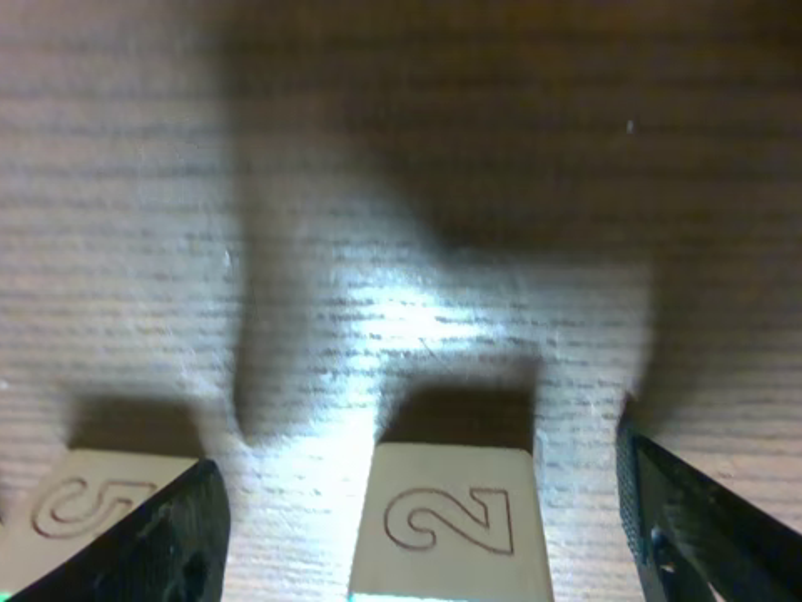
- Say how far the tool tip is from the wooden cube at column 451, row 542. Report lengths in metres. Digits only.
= 0.013
